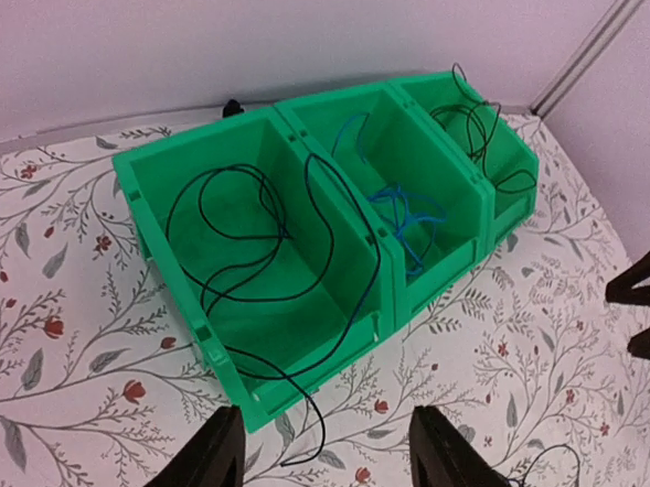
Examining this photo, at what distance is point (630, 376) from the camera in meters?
0.352

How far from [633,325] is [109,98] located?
2.291 feet

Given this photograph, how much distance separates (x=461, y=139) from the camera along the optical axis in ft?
1.301

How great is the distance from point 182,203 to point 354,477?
0.766ft

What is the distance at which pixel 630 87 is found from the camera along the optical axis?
44.2 cm

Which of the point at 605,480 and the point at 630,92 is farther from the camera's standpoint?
the point at 630,92

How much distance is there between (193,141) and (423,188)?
199 mm

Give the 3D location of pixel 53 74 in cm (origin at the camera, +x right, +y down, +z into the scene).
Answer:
(-24.2, -14.9, 25.0)

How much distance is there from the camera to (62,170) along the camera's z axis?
267 mm

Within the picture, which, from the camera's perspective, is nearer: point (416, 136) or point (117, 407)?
point (117, 407)

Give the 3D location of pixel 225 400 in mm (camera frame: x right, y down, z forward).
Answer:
(-66, 105, 230)

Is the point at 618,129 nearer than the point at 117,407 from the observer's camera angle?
No

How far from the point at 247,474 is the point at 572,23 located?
687mm

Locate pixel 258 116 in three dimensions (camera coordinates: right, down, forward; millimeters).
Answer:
(-46, -89, 250)

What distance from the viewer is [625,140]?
47.9 centimetres

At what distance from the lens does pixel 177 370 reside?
0.229 meters

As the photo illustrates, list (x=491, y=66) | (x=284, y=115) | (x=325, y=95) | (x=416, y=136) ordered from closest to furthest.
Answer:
(x=284, y=115)
(x=325, y=95)
(x=416, y=136)
(x=491, y=66)

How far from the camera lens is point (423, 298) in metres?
0.272

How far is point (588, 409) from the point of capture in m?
0.310

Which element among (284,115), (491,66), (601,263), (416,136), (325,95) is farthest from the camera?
(491,66)

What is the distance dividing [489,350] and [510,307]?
58mm

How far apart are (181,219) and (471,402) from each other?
279 mm

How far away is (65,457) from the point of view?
175mm
